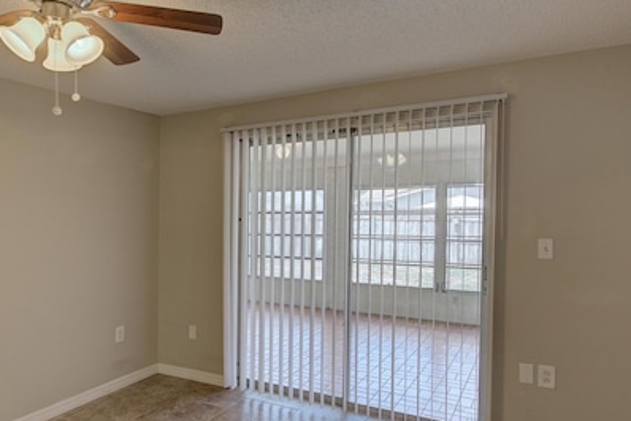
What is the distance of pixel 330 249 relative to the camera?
11.2 ft

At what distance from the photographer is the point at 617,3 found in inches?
87.4

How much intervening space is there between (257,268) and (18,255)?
66.9 inches

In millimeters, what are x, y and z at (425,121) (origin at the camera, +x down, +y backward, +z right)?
(-561, -3117, 684)

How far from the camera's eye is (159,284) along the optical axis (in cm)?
411

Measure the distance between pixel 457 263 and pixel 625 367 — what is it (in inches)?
39.9

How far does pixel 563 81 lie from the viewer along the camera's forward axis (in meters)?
2.86

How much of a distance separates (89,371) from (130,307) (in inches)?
23.7

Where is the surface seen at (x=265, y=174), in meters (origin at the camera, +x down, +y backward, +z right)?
(-0.27, -3.64, -0.40)

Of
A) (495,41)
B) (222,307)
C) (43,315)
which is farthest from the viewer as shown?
(222,307)

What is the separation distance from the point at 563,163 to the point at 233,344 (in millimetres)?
2639

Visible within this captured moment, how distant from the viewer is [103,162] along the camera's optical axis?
3.59m

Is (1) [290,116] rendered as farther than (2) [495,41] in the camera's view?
Yes

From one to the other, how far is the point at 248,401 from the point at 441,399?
1.41 metres

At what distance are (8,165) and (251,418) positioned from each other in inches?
93.1

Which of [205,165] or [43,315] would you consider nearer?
[43,315]

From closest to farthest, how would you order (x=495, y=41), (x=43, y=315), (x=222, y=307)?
(x=495, y=41), (x=43, y=315), (x=222, y=307)

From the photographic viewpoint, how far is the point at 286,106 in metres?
3.62

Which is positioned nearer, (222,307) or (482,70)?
(482,70)

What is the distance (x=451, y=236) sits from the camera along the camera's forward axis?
303 centimetres

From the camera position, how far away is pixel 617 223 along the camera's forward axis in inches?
107

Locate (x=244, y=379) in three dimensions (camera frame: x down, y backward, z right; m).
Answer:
(1.39, -3.73, -0.59)

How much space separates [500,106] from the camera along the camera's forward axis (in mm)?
2969
